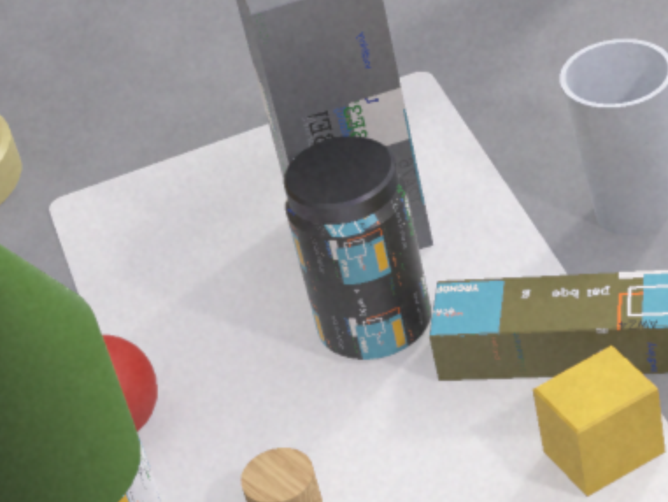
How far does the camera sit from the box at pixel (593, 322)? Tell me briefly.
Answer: The depth at the box at pixel (593, 322) is 1.099 m.
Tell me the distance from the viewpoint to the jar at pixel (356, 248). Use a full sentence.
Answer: From where the picture was taken, the jar at pixel (356, 248) is about 1.100 m away.
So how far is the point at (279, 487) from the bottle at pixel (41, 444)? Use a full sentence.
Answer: The estimated distance from the bottle at pixel (41, 444) to the point at (279, 487) is 0.236 m.
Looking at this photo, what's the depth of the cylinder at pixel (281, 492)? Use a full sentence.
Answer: The distance between the camera and the cylinder at pixel (281, 492) comes out to 1.060 m.
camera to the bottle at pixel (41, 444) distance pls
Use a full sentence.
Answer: The bottle at pixel (41, 444) appears at a camera distance of 0.853 m.
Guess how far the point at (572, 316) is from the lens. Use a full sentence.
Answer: In this image, the depth of the point at (572, 316) is roughly 1.105 m.
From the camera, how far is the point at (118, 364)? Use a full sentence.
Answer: In camera coordinates, the point at (118, 364) has a depth of 1.119 m.
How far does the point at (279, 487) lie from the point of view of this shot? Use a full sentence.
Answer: The picture puts the point at (279, 487) at a depth of 1.064 m.
